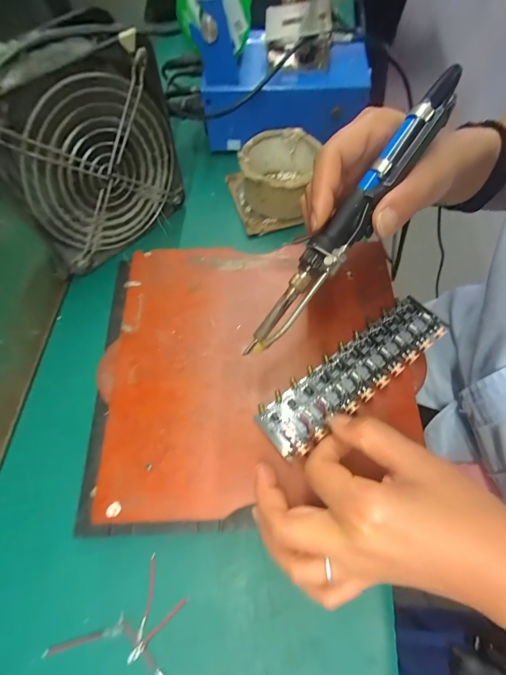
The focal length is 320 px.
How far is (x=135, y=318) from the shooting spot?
0.922 feet

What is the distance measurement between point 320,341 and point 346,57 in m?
0.325

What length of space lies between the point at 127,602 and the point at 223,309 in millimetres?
228

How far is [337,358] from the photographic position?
0.250m

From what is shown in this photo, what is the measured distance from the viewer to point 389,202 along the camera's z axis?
0.201m

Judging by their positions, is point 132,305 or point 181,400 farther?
point 132,305

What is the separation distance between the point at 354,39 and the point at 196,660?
1.886ft

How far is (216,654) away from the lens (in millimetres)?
190

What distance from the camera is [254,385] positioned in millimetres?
248

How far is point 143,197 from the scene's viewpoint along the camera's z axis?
1.131ft

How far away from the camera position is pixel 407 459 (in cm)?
16.9

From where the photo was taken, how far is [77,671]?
0.618ft

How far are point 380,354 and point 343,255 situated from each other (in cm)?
8.8

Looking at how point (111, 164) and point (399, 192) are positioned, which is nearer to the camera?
point (399, 192)

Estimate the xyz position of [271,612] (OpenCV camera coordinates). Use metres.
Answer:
(0.013, 0.191, 0.201)

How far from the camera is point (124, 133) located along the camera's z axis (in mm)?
292

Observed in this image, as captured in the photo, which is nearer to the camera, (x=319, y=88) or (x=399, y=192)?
(x=399, y=192)

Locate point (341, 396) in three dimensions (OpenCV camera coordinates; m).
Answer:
(0.066, 0.046, 0.233)

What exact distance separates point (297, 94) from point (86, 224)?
262 millimetres

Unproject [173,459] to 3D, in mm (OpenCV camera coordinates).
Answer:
(-57, 89, 223)

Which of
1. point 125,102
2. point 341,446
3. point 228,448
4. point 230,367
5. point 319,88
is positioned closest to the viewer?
point 341,446

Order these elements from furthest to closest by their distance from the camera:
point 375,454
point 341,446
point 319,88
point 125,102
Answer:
1. point 319,88
2. point 125,102
3. point 341,446
4. point 375,454

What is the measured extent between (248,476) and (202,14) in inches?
16.05
